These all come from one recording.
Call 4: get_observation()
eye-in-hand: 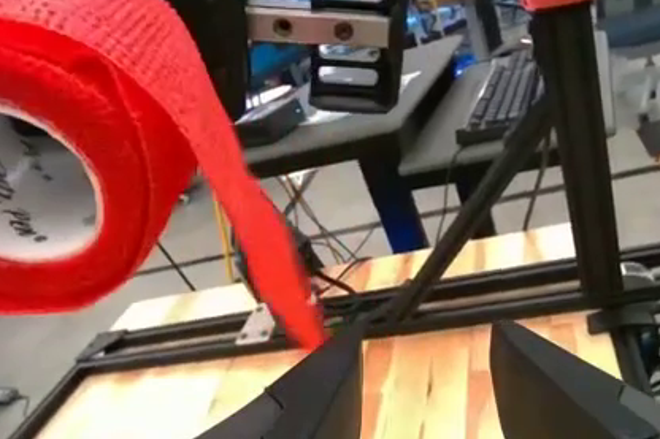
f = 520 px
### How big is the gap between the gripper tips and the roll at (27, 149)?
8.6 cm.

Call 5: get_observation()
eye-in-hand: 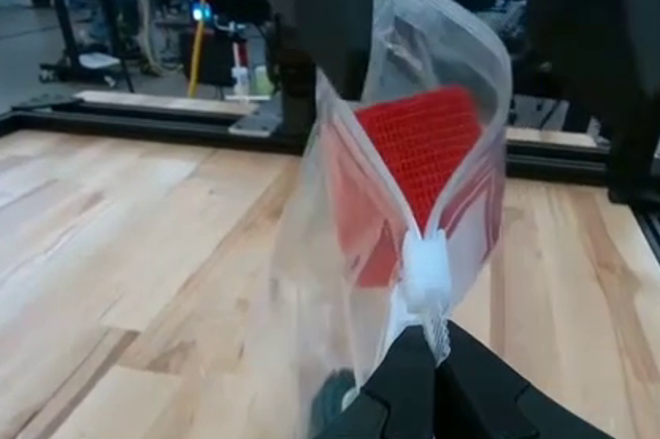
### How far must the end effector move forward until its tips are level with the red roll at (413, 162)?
3.3 cm.

